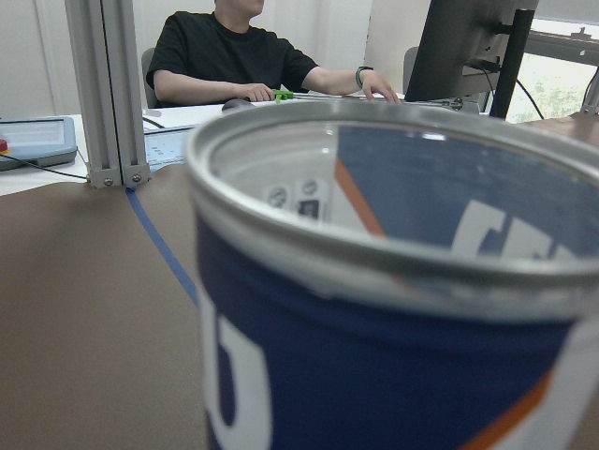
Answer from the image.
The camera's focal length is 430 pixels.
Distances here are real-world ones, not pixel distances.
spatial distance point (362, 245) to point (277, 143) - 8.3 centimeters
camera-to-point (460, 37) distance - 94.9 centimeters
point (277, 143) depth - 20.0 centimeters
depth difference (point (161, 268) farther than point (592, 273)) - 22.4 centimeters
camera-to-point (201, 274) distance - 15.6 centimeters
